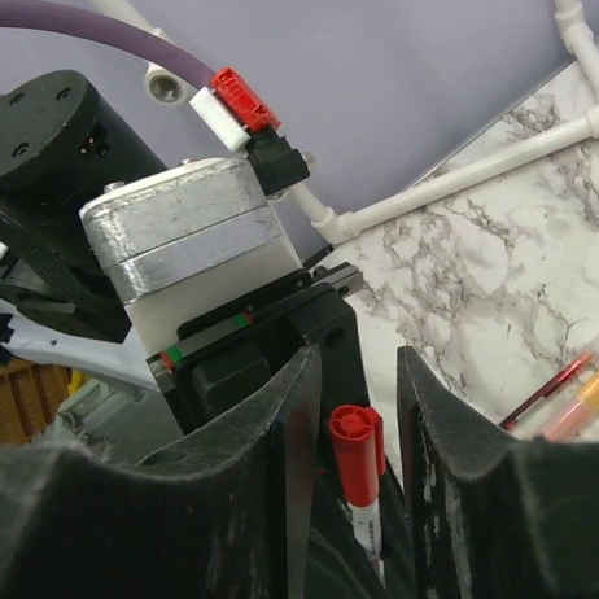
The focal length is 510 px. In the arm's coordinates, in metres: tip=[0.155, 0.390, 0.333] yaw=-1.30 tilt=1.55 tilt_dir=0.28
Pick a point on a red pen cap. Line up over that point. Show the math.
Red pen cap: at (357, 436)
Where the gripper would land: (580, 557)
Offset right in the image ≈ 0.000 m
Offset up in the image ≈ -0.025 m (measured in the arm's xy plane; from this camera angle, the point appears above the landing spot)
Image right, in the arm's axes = (cos(yaw), sin(yaw)) = (cos(-1.30), sin(-1.30)) = (0.267, -0.964)
Image up, in the arm's axes = (-sin(yaw), cos(yaw)) = (0.964, 0.267)
Move = offset right × image right + offset up × image up = 0.000 × (0.267, -0.964) + (-0.025) × (0.964, 0.267) = (-0.024, -0.007) m
Goal = tip + move = (0.155, 0.390) + (-0.024, -0.007) = (0.131, 0.383) m
Length of the move = √((-0.024)² + (-0.007)²) = 0.025 m
Lined up before moving (within 0.02 m)? 0.025 ≥ 0.02, so no
